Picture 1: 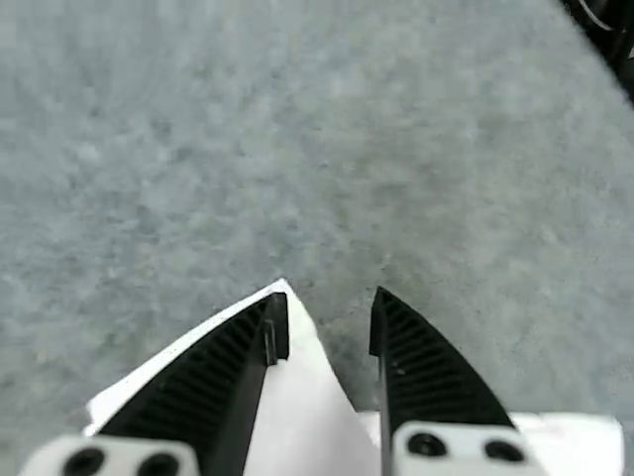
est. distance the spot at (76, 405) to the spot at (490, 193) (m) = 0.150
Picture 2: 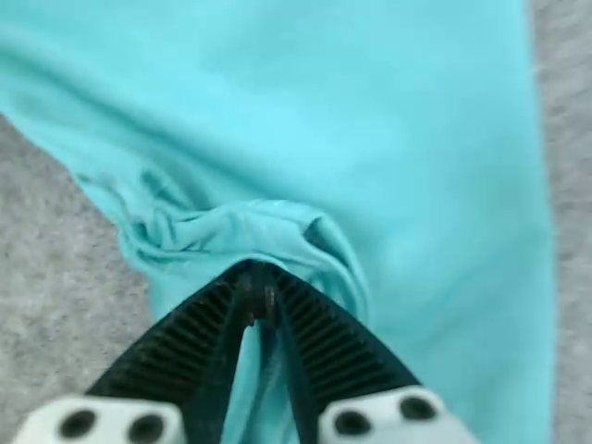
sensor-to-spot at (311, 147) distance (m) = 0.131
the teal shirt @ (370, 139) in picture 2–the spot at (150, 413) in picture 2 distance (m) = 0.095
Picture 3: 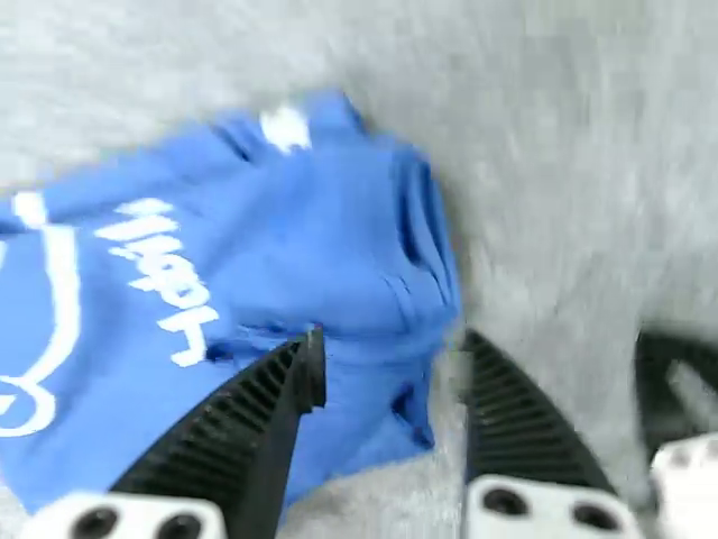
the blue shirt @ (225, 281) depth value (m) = 0.188
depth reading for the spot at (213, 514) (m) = 0.072
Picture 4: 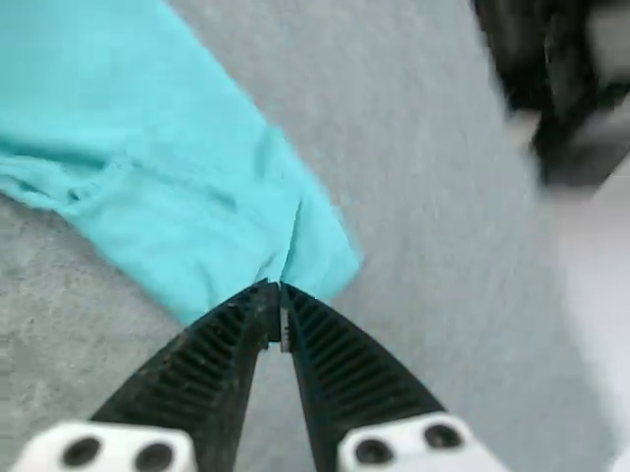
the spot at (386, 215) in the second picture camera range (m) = 0.139
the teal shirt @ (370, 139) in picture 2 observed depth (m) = 0.131
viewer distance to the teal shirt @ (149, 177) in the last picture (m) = 0.265
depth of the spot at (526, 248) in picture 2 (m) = 0.144
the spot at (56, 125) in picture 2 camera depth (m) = 0.127
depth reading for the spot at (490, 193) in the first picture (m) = 0.169
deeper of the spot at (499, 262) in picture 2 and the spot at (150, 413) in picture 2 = spot at (499, 262) in picture 2
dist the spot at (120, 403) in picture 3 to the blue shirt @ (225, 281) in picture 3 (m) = 0.065
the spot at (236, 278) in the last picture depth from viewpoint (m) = 0.294
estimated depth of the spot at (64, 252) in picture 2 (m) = 0.158
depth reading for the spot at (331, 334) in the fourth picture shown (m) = 0.108
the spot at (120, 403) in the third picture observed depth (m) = 0.199
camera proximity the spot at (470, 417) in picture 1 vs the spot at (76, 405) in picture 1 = spot at (470, 417) in picture 1
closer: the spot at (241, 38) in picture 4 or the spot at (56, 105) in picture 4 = spot at (56, 105) in picture 4
